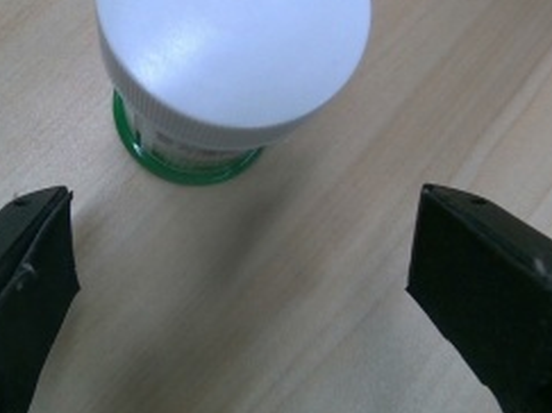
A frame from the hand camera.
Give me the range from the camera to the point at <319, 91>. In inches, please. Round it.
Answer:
Depth: 3 in.
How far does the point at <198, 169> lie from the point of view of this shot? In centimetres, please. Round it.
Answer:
About 11 cm.
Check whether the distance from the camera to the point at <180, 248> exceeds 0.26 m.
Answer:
no
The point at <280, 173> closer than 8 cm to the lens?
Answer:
no
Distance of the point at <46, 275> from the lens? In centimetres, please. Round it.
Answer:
Somewhere near 8 cm.
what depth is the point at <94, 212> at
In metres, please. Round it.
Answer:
About 0.11 m from the camera.
